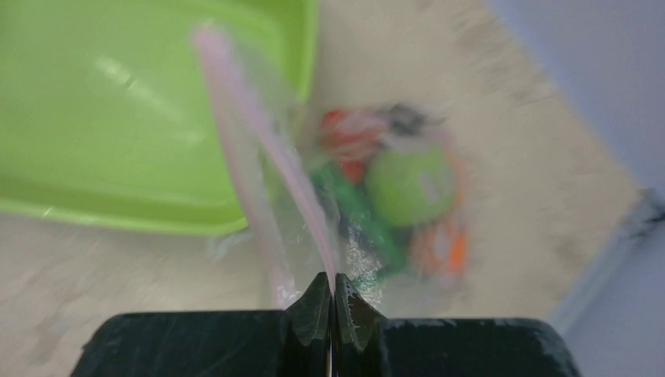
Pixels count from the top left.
distance camera the lime-green ball at (408, 184)
Round it. Don't use digits.
forty centimetres

Distance from the surface at (555, 68) to the long green pod at (354, 214)? Round it. Don't use digits.
thirty-four centimetres

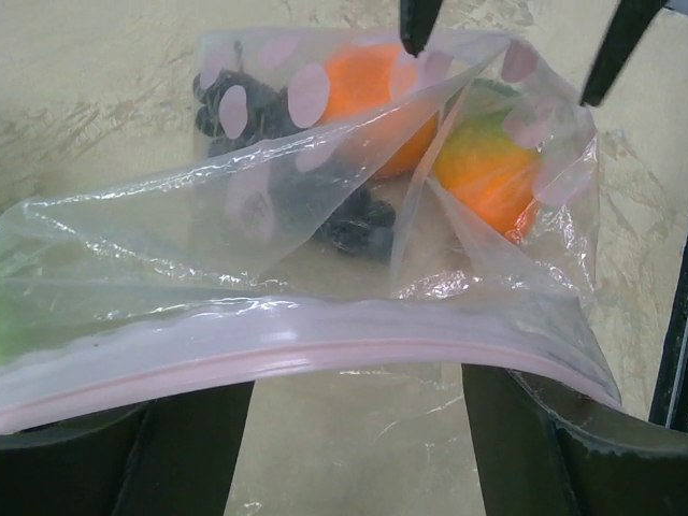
distance camera the mango at (489, 161)
Round it. Don't use digits.
twenty-five centimetres

Distance from the surface at (124, 409) to the mango at (489, 161)? Round it. Don't use digits.
twenty-two centimetres

